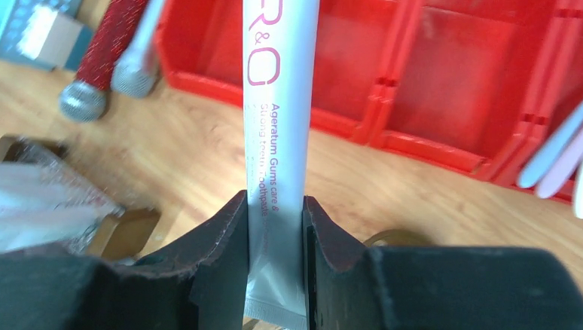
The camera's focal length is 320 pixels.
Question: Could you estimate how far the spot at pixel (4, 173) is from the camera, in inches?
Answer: 13.0 in

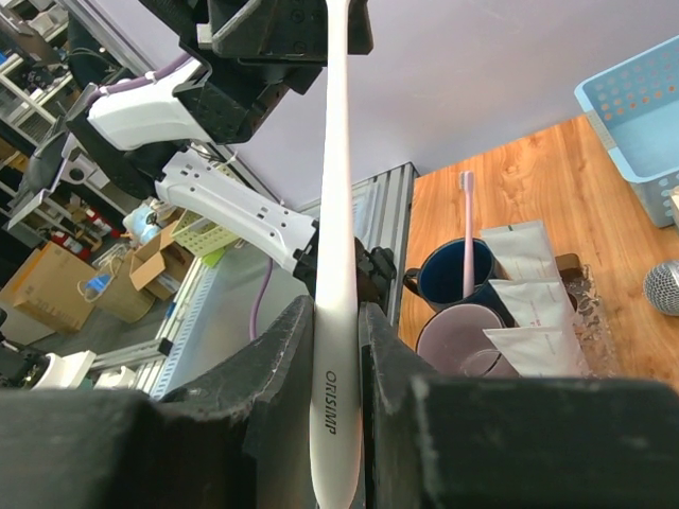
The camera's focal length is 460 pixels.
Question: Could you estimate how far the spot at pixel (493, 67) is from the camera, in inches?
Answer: 26.3 in

